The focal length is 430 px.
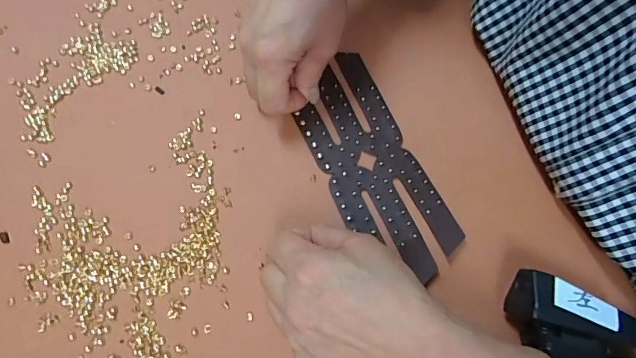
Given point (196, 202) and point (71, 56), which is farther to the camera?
point (71, 56)

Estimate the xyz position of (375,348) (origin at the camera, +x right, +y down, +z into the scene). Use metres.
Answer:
(0.031, 0.092, 0.230)

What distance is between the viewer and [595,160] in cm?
25.5

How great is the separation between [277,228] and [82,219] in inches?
5.57

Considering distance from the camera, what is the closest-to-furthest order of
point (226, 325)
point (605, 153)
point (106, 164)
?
point (605, 153), point (226, 325), point (106, 164)

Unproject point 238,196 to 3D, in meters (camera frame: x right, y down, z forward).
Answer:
(-0.059, 0.013, 0.315)

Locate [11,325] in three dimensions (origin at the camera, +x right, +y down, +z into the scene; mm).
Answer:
(-207, 99, 287)

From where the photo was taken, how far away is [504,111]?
0.302 metres

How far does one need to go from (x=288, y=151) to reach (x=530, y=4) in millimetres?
194

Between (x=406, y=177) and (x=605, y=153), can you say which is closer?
(x=605, y=153)

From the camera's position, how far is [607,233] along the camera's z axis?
0.268 m

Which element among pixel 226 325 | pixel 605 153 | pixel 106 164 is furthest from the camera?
pixel 106 164

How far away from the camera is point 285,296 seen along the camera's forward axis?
9.52 inches

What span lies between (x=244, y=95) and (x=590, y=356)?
0.286 m

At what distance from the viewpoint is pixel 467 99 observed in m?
0.308

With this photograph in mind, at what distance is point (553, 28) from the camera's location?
25.8cm

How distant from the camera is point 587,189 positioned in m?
0.265

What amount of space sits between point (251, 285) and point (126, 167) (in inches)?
5.18

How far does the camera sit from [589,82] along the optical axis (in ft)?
0.834

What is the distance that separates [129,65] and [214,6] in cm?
8.7

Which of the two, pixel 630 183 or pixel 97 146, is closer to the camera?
pixel 630 183

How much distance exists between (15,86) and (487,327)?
400mm

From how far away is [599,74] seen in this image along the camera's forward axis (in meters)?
0.248
